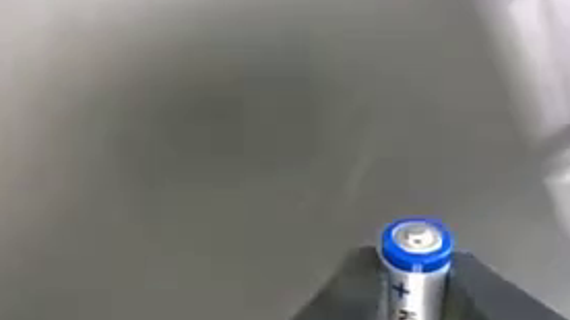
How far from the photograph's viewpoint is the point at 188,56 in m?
0.200

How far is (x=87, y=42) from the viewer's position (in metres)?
0.196

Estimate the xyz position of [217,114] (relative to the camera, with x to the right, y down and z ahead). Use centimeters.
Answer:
(-2.0, -1.4, 20.5)

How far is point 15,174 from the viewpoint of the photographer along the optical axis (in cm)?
20.1

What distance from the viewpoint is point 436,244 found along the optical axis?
9.6 centimetres

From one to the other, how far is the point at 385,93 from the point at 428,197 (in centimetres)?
3.8

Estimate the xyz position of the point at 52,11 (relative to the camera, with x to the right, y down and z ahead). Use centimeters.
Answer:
(-6.4, -4.1, 19.3)

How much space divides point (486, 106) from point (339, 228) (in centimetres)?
6.3

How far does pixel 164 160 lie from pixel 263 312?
0.195 feet

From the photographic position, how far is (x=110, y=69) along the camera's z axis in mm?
198

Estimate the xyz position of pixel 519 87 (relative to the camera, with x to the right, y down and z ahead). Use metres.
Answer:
(0.078, -0.024, 0.215)

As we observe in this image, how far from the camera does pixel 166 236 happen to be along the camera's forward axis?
21.1cm

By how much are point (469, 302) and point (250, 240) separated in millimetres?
137

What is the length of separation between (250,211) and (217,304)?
0.032 meters

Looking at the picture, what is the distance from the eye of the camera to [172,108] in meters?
0.203

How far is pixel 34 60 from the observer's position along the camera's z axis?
0.639 ft

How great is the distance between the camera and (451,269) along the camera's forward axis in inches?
3.70

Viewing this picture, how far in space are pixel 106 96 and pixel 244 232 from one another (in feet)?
0.192
